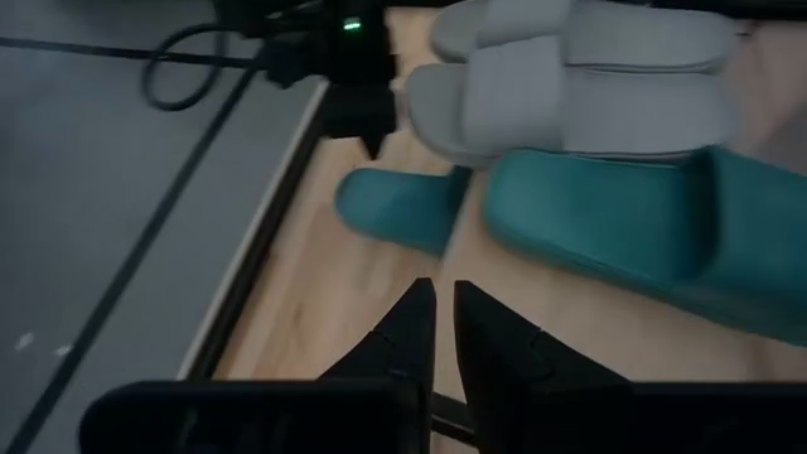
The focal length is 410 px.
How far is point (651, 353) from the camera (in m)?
0.255
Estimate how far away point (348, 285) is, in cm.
46.5
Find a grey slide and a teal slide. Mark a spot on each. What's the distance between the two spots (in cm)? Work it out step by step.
Grey slide: at (626, 38), depth ≈ 35.5 cm
Teal slide: at (685, 231), depth ≈ 25.9 cm
Gap in the image plane ≈ 17.0 cm
Depth gap = 35.5 − 25.9 = 9.6 cm
Straight-line distance = √(gap in the image plane² + depth gap²) = √(17.0² + 9.6²) = 19.5 cm
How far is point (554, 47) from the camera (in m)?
0.308
